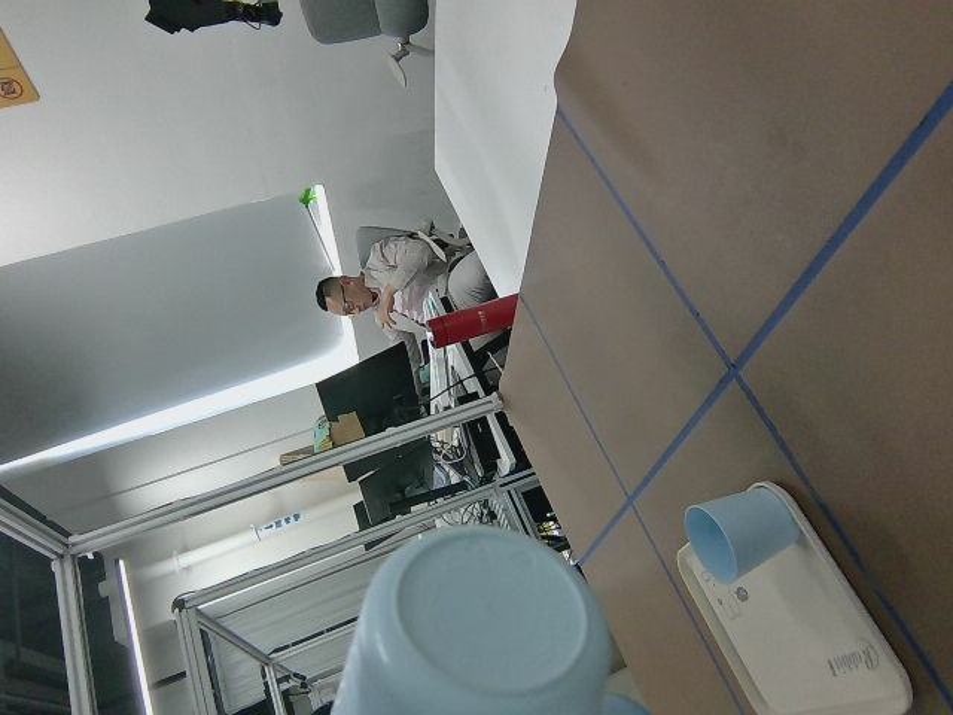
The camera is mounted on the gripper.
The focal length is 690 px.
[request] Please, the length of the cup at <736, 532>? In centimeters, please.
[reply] 10.2 centimeters.
